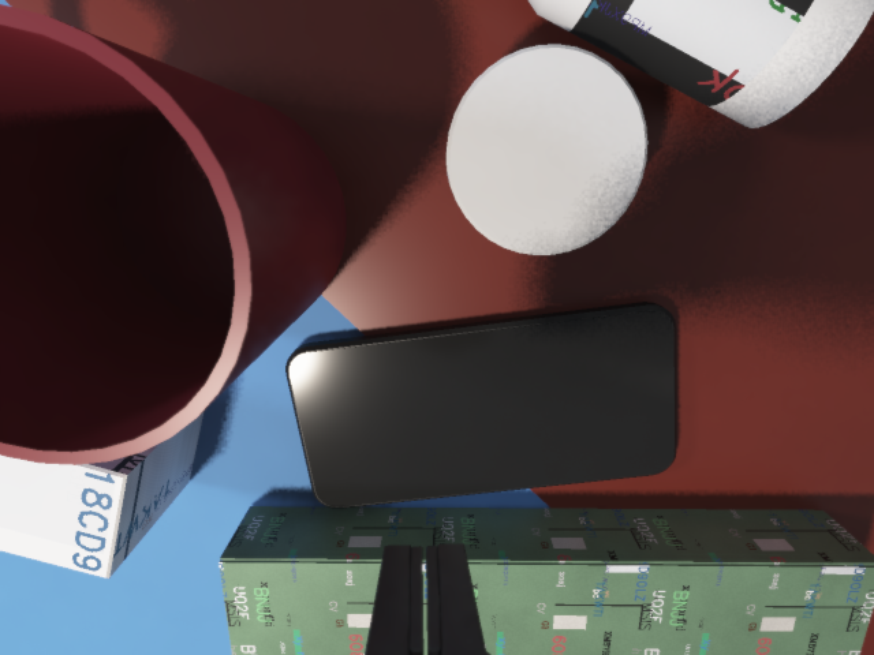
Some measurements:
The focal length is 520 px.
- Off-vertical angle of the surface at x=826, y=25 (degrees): 85 deg
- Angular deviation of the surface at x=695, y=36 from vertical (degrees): 46 deg
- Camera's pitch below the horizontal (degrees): 74 deg
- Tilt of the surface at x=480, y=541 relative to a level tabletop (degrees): 90 deg
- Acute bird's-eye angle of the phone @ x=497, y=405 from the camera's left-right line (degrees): 7 deg
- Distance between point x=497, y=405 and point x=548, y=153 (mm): 96 mm
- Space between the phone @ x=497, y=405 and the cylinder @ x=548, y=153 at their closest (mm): 28 mm
